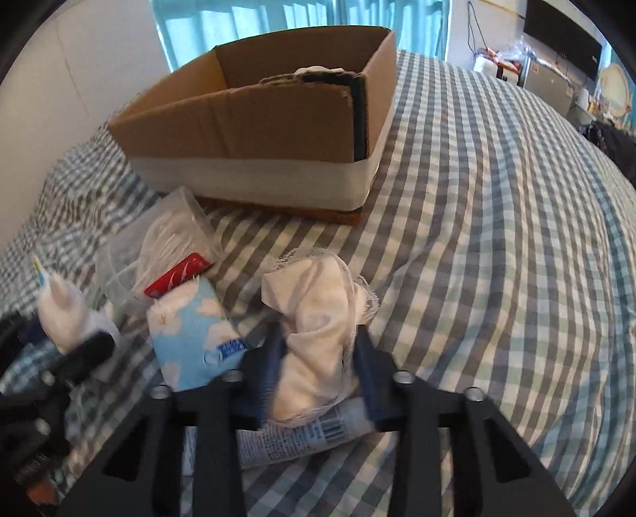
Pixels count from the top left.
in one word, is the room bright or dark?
bright
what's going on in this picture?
a black gripper is reaching toward a bunched-up cream cloth on a checked bedspread, with an open cardboard box and a few small items nearby.
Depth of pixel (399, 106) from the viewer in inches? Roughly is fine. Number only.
10
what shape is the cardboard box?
rectangular with an open top
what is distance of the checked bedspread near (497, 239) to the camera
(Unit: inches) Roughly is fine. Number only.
5
